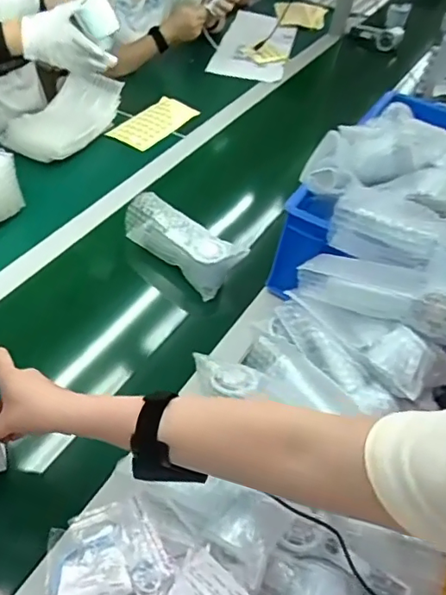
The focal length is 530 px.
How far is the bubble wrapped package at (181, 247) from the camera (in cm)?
86.2
